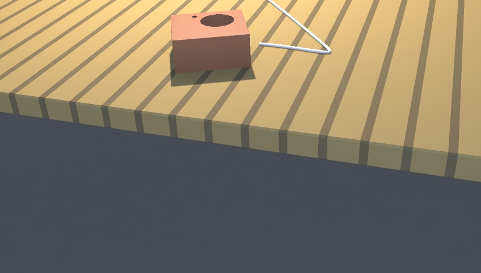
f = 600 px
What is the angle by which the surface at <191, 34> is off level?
0 deg

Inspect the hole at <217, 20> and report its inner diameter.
4.5 cm

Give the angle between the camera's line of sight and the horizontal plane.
32 deg

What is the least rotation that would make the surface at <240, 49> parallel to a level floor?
90 deg

